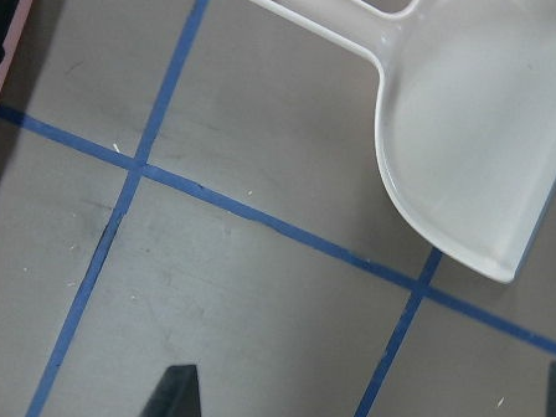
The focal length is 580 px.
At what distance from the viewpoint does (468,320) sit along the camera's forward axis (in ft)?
1.480

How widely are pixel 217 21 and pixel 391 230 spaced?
0.671ft

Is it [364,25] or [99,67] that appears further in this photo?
[99,67]

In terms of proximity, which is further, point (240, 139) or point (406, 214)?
point (240, 139)

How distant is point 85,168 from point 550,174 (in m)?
0.357

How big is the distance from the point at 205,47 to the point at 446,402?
33.7 centimetres

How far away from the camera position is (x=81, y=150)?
1.488 feet

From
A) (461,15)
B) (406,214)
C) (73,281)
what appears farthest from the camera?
(73,281)

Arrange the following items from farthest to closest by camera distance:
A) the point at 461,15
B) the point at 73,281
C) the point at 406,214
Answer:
the point at 73,281
the point at 461,15
the point at 406,214

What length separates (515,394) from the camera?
17.87 inches

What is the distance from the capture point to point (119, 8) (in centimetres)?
44.4

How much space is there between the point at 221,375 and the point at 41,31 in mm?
293

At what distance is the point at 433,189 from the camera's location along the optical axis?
44.0cm

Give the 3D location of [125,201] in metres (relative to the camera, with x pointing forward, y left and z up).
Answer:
(0.455, 0.115, 0.005)

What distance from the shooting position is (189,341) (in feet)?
1.518

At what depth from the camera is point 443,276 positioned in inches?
17.68

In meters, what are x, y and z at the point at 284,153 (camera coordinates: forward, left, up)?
(0.447, -0.006, 0.042)

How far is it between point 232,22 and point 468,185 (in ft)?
0.710

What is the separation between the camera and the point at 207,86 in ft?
1.461

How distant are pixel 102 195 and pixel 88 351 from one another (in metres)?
0.124

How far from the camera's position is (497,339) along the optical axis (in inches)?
17.76

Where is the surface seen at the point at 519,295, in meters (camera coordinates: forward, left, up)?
(0.448, -0.193, -0.070)

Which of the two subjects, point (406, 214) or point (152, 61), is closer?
point (406, 214)
